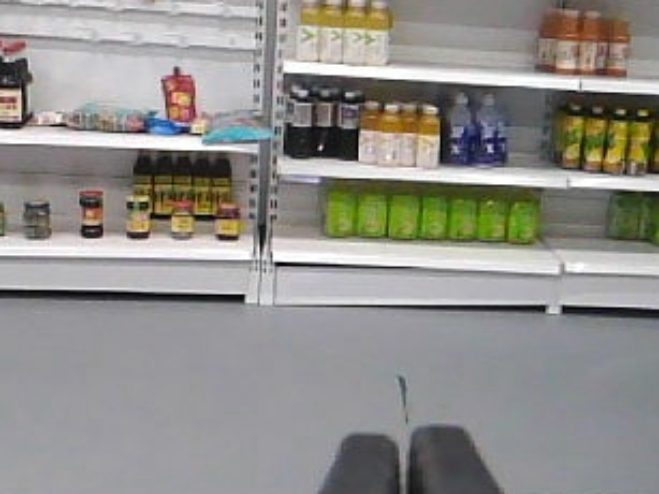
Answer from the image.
### Estimate how far from the lens pixel column 35, row 333 is. A rough figure will do. Write numbers in words.
Two hundred seventy-eight centimetres

### what is distance between pixel column 584, row 484 and pixel column 312, row 327
A rough figure will do. Write numbers in words.
One hundred two centimetres

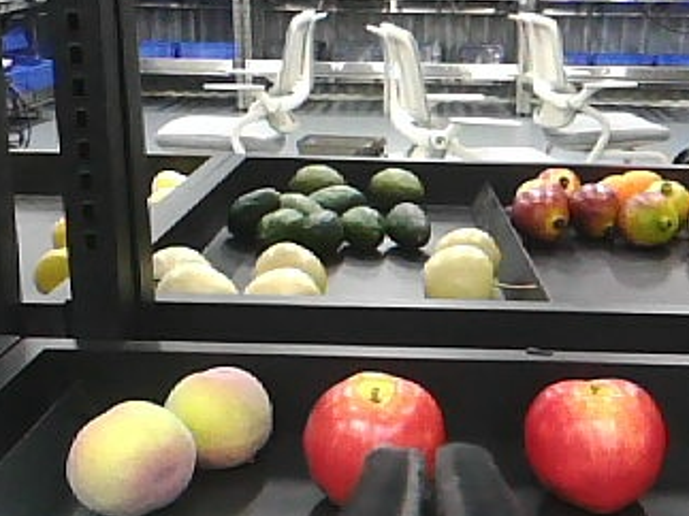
### Estimate how far from the lens pixel column 71, row 261 is. A rough figure will do. Write numbers in words.
Eighty-six centimetres

### what is distance between pixel column 402, row 207 and pixel column 184, row 337
A rough figure will do. Write numbers in words.
Forty-nine centimetres

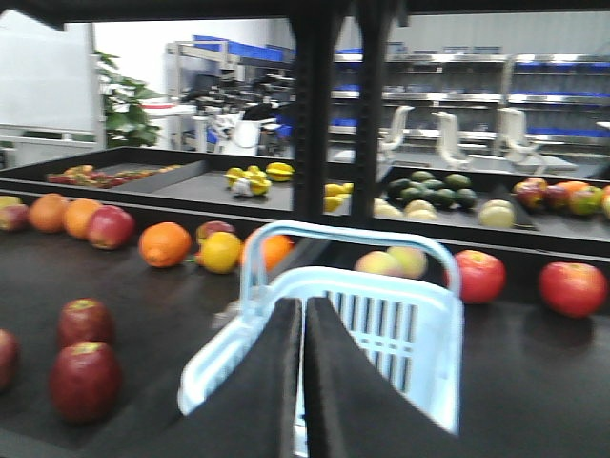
### Estimate how far from the lens pixel column 54, row 125 is. A rough figure will do. Write numbers in words.
Two hundred five centimetres

### what is distance between pixel column 296, row 157 and pixel column 77, row 51
A rough figure will do. Write numbers in words.
One hundred thirty-six centimetres

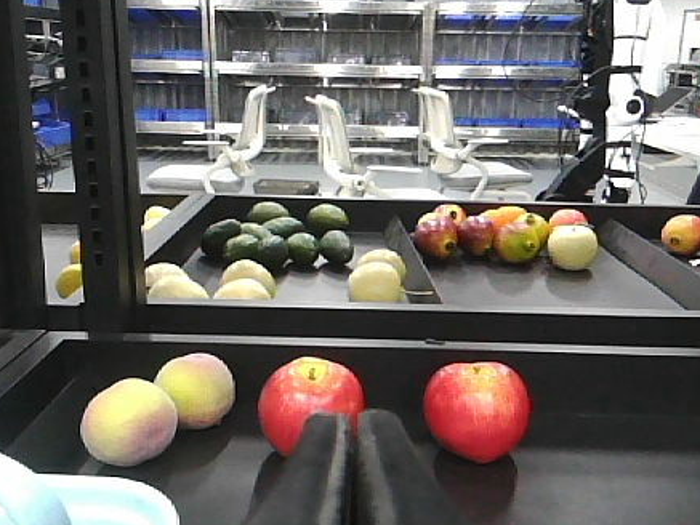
### Estimate how far from the lens pixel column 295, row 416 is. A rough figure will do. Write numbers in words.
Sixty-nine centimetres

### what is distance between pixel column 322, row 344 and pixel column 604, row 231
A rough figure will do. Write numbers in words.
Ninety-one centimetres

